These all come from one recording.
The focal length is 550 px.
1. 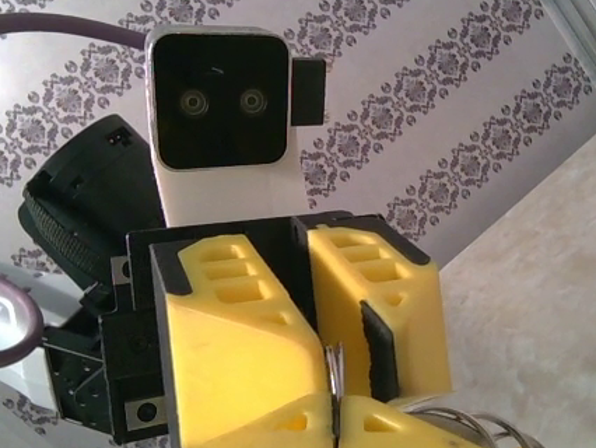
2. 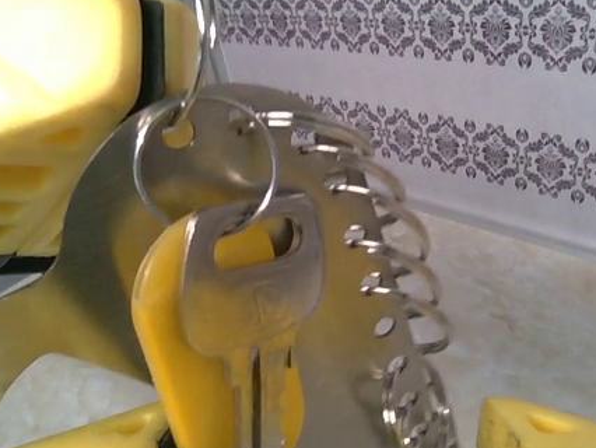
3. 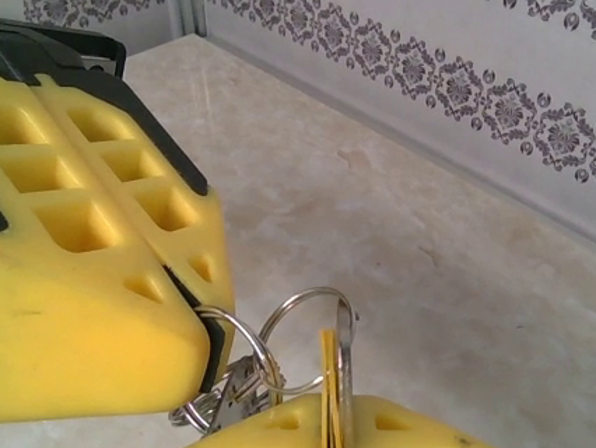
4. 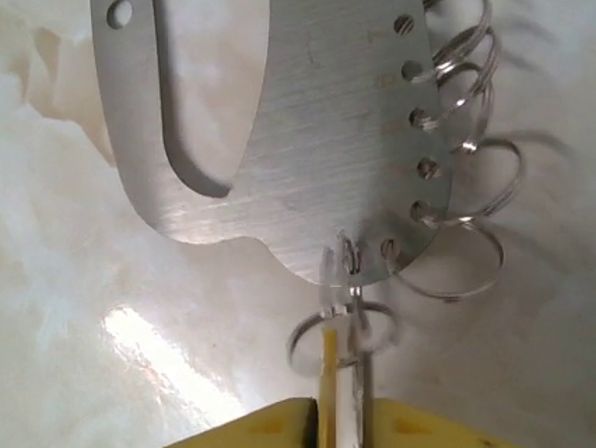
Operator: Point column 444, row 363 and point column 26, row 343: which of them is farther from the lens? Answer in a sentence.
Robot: Point column 26, row 343 lies farther out.
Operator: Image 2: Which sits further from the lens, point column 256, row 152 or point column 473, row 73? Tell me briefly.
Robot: Point column 473, row 73.
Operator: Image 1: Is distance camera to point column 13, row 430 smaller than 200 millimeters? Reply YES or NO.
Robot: NO.
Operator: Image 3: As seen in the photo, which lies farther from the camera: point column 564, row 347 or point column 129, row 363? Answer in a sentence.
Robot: It would be point column 564, row 347.
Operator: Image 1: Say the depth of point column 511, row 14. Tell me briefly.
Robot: Approximately 744 millimeters.
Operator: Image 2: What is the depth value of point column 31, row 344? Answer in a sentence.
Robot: It's 74 millimeters away.
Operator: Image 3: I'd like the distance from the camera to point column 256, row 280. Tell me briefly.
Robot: About 472 millimeters from the camera.
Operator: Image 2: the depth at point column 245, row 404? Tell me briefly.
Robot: 75 millimeters.
